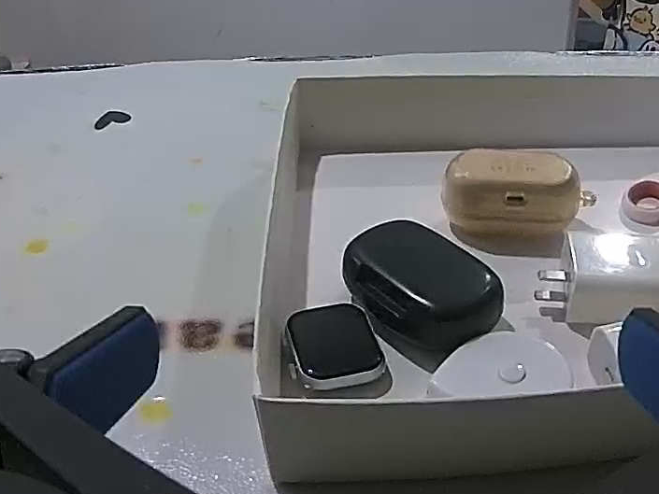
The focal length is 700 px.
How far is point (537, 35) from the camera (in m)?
1.331
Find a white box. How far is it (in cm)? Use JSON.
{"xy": [366, 146], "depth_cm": 46.5}
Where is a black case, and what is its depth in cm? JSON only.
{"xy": [428, 293], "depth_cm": 29.3}
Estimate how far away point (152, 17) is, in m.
1.222
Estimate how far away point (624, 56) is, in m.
0.634
